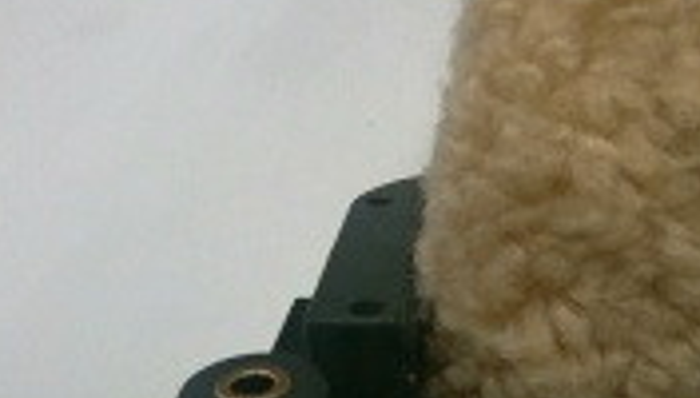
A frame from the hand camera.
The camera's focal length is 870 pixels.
Range to the point at (x=654, y=312)?
77 millimetres
Seen from the camera, which is farther off, the point at (x=85, y=53) or the point at (x=610, y=73)?
The point at (x=85, y=53)
How much distance separates the camera from the point at (x=662, y=153)?
76 millimetres
How far is the point at (x=395, y=69) from me, looking through this camera?
256 millimetres
What's the z-distance of the point at (x=165, y=145) from the camera?
266 millimetres
depth from camera for the point at (x=642, y=97)
76 millimetres
Quick check: how far is the point at (x=642, y=97) from the point at (x=610, y=73)?
4 millimetres
Not the pixel distance, the real one: how far is the point at (x=662, y=153) from the point at (x=395, y=69)?
184 millimetres
